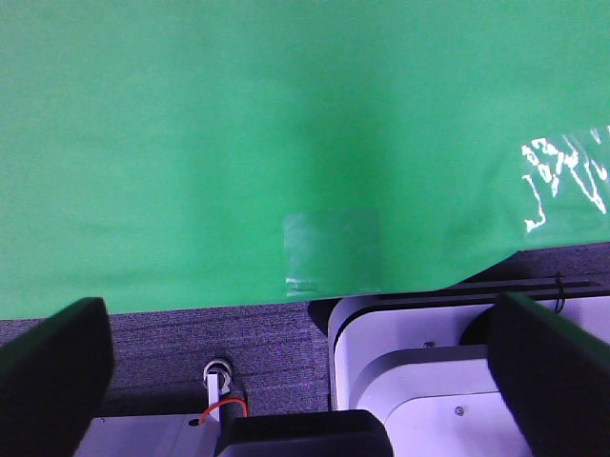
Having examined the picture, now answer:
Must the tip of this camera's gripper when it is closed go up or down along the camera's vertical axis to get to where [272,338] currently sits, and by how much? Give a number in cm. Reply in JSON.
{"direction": "down", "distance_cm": 27.9}

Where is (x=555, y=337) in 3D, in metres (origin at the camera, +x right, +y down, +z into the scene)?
(0.051, 0.026, 0.095)

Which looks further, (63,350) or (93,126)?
(93,126)

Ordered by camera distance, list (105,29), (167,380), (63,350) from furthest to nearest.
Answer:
(167,380), (105,29), (63,350)

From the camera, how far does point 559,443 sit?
0.10 metres

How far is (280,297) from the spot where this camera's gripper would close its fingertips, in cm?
19.0

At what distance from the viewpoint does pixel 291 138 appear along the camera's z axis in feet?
0.99

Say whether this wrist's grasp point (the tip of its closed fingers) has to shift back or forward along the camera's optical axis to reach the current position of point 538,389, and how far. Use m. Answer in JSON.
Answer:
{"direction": "back", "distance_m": 0.019}

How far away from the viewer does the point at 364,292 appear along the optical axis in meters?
0.31

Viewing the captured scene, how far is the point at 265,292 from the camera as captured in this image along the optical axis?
1.009 ft

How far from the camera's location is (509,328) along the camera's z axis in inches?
4.42

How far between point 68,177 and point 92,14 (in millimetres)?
102

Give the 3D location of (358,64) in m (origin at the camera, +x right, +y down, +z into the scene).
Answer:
(0.035, -0.091, 0.300)

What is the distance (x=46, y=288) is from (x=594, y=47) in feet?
1.25

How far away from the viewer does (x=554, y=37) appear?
30.2cm

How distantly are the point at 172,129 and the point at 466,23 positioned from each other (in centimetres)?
19.8

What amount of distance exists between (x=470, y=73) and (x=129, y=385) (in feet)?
3.57

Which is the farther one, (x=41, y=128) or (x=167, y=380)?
(x=167, y=380)

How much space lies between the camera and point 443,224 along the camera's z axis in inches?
12.10

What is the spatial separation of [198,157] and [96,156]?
0.209 feet

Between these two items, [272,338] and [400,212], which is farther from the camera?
[272,338]

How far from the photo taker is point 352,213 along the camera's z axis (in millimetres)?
306

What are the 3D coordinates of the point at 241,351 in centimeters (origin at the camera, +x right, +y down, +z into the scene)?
(-14.6, 34.2, 111.9)

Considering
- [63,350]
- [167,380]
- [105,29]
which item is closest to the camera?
[63,350]

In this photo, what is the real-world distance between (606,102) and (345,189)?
176 millimetres

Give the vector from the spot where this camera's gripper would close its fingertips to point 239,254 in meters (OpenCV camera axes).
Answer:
(-0.041, -0.001, 0.185)

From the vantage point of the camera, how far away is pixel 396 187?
305 millimetres
